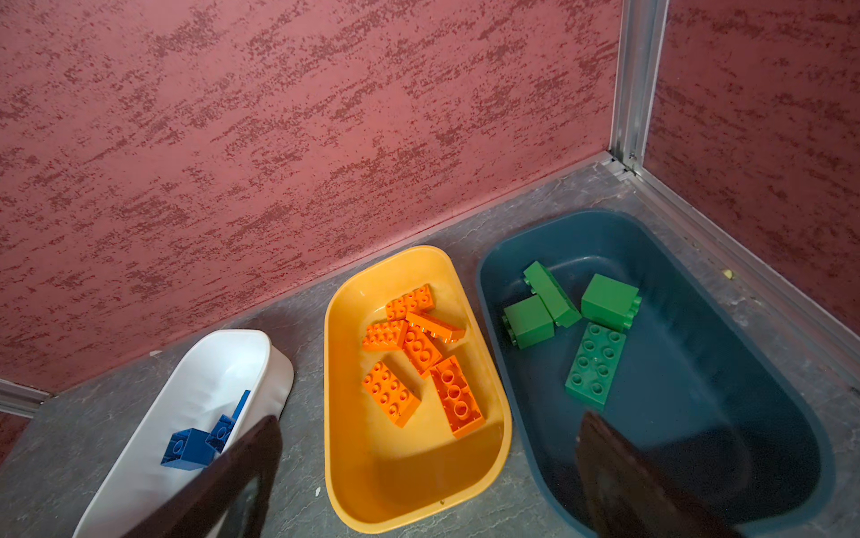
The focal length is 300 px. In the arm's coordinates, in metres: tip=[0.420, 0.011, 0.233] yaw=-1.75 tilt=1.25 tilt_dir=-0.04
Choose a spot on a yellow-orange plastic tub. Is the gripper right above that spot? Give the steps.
Yellow-orange plastic tub: pixel (398, 473)
Spot straight below the gripper: (528, 512)
Offset right in the image ≈ -0.112 m
Offset up in the image ≈ 0.033 m
Image right, in the arm's axes = (cos(yaw), sin(yaw)) = (cos(-1.75), sin(-1.75)) = (-0.178, -0.984)
Image up, in the arm's axes = (-sin(yaw), cos(yaw)) = (0.984, -0.178)
Move = offset right × image right + offset up × image up = -0.112 × (-0.178, -0.984) + 0.033 × (0.984, -0.178) = (0.052, 0.104) m
Goal = tip + move = (0.420, 0.011) + (0.052, 0.104) = (0.472, 0.115) m
Length of the move = √(0.052² + 0.104²) = 0.116 m
Lined up (within 0.02 m)? 0.116 ≥ 0.02, so no
